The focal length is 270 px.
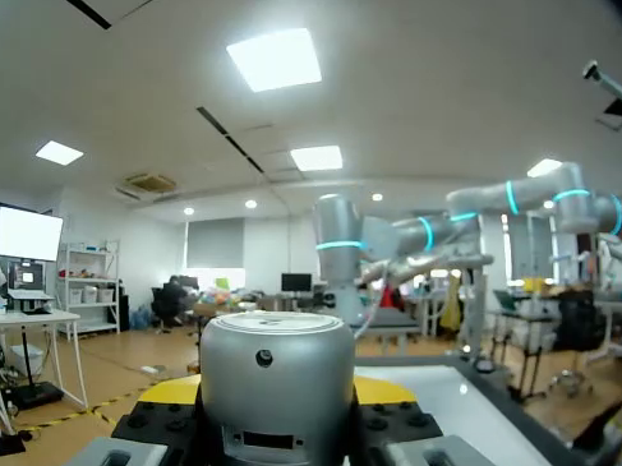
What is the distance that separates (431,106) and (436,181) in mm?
1924

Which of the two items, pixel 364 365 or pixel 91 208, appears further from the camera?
pixel 91 208

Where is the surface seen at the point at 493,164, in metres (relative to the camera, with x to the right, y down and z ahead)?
(2.715, -1.085, 3.261)

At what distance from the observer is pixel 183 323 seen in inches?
185.84

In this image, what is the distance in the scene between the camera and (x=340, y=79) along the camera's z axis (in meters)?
2.052

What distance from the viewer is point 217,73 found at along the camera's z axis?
184.3 centimetres

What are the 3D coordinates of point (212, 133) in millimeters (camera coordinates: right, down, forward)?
(-1065, -1143, 2752)

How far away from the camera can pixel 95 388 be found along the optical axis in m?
1.488

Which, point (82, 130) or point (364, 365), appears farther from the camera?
point (82, 130)

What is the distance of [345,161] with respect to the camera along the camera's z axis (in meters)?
3.654

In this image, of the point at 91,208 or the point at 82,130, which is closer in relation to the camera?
the point at 82,130

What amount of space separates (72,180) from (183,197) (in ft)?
6.930

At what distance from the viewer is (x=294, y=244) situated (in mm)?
5109

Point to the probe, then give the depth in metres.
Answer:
(276, 444), 0.061 metres

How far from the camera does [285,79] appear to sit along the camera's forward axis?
1.930 meters

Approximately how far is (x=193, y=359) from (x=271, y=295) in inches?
76.45

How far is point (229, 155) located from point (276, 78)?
1634 mm

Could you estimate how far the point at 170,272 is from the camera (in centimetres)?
515.9
